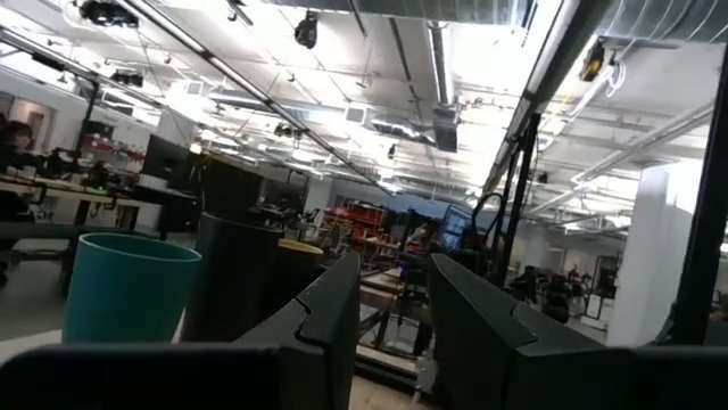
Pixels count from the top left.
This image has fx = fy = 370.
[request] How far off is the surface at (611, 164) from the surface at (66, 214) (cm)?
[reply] 630.4
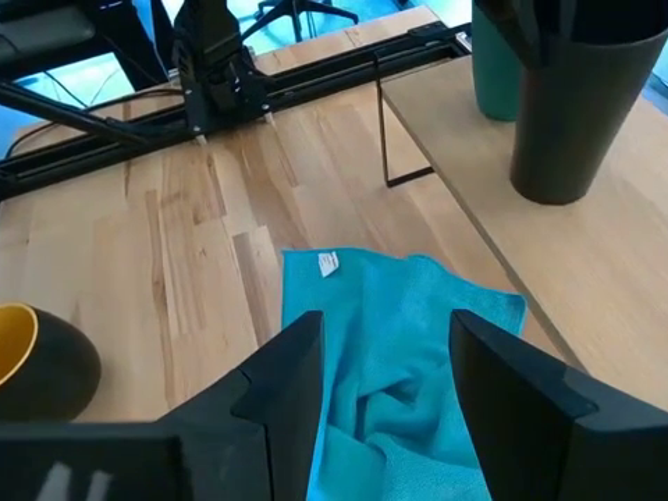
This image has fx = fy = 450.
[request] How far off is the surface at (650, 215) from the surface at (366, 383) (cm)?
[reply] 26.0
